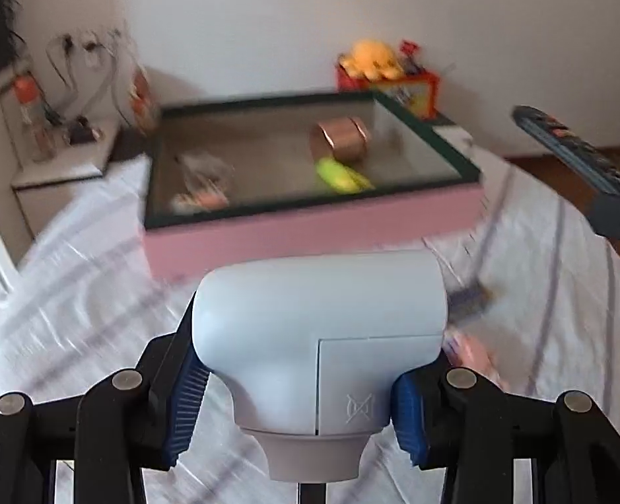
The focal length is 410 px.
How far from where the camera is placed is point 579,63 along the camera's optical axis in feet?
5.402

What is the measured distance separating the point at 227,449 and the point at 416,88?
1.339 m

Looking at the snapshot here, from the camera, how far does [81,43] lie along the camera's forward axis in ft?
3.470

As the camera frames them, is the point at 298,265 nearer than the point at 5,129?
Yes

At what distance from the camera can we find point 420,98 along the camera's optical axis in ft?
4.322

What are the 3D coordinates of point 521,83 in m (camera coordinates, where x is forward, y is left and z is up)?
(1.638, -1.033, 0.767)

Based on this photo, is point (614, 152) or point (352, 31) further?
point (614, 152)

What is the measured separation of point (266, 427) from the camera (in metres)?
0.087

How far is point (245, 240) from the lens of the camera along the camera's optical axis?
29.5 centimetres

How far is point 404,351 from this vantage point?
0.084 meters

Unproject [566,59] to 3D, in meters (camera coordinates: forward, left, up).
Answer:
(1.611, -1.342, 0.928)

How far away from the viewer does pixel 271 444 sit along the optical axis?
0.301ft

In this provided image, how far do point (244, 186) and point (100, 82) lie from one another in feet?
3.653

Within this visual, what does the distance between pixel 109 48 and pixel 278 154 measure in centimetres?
105.2

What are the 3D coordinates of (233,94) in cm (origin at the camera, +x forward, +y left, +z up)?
(134.3, 27.0, 55.1)

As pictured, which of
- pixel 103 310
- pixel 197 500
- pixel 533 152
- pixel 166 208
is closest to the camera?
pixel 197 500

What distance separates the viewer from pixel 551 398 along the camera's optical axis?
0.215m

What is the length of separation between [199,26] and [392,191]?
46.30 inches

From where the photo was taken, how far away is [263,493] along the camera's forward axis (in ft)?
0.589

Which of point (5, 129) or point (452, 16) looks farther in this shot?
point (452, 16)

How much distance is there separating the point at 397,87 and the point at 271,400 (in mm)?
1352

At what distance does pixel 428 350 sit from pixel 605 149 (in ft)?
9.505

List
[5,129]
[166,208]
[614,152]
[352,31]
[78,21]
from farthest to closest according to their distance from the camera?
[614,152] → [352,31] → [78,21] → [5,129] → [166,208]
